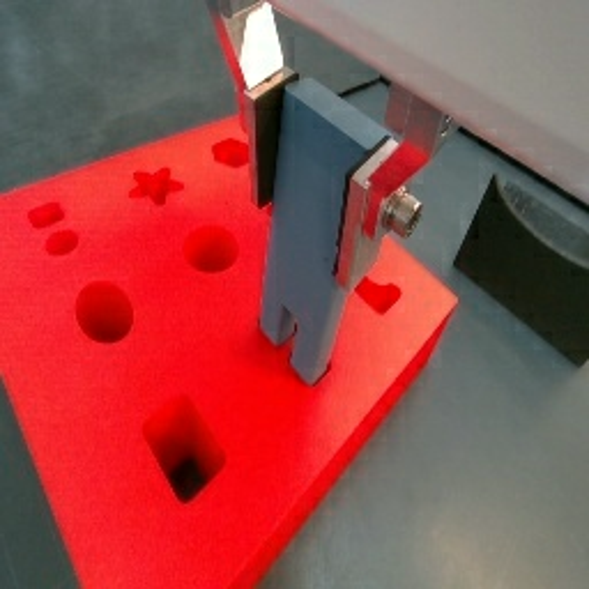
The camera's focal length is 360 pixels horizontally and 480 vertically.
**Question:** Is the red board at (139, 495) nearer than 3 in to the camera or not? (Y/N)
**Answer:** N.

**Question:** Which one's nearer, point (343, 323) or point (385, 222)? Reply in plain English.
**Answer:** Closer: point (385, 222)

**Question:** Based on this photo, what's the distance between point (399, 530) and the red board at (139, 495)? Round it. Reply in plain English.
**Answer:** About 5 in, straight-line.

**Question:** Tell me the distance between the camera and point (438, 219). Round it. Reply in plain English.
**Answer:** Its depth is about 15 in.

